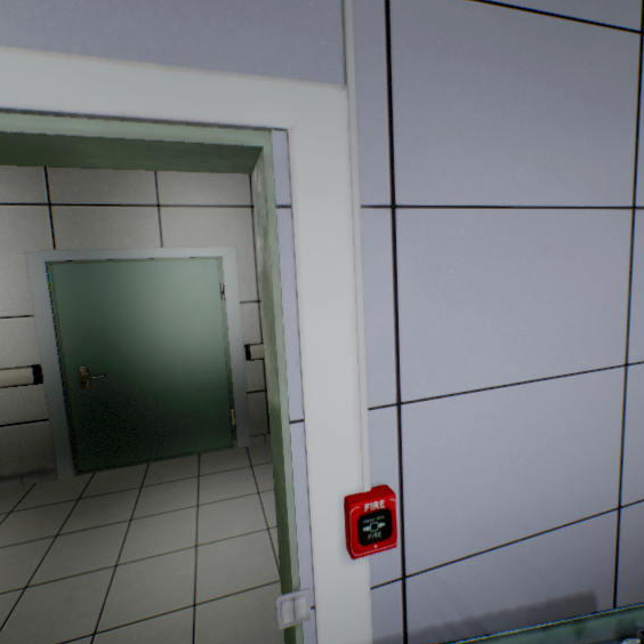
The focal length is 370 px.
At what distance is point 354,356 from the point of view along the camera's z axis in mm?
871

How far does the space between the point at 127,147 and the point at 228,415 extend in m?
3.56

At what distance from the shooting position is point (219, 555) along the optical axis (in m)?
2.41

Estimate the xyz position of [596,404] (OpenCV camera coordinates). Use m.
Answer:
(0.86, 0.26, 1.15)

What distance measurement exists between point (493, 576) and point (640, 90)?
4.91ft

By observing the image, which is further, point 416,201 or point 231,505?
point 231,505

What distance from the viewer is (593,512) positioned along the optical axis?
1191 millimetres

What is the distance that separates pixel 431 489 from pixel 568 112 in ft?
3.60

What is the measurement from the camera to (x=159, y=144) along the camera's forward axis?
75 centimetres

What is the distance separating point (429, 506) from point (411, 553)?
14 cm

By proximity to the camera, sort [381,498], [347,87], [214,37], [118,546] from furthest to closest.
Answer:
[118,546], [381,498], [347,87], [214,37]

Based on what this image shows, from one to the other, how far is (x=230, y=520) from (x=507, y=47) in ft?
10.2

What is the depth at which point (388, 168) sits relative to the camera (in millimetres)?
872

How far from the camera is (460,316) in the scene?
97 centimetres

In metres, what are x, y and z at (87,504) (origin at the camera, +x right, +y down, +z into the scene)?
(-2.00, 1.56, 3.07)

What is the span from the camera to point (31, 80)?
639 mm

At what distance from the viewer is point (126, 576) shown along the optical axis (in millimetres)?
2264

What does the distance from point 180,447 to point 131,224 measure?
233 cm

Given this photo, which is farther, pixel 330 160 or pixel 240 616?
pixel 240 616

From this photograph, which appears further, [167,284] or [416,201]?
[167,284]

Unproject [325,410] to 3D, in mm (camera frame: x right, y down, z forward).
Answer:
(9, 210, 860)

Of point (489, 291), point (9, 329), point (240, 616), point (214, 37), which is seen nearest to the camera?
point (214, 37)

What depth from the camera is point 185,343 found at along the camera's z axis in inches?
149
